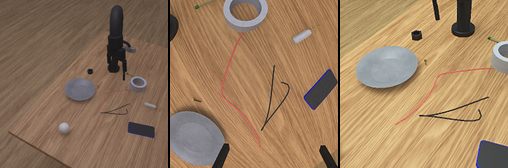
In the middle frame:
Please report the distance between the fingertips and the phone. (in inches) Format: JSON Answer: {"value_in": 12}
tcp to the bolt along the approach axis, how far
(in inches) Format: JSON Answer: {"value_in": 7}
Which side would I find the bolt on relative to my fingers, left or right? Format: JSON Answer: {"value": "left"}
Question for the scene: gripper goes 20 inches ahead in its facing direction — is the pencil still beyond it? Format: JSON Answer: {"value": false}
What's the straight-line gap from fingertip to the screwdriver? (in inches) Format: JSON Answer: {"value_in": 12}
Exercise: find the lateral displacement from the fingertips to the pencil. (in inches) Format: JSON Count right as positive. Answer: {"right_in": -6}
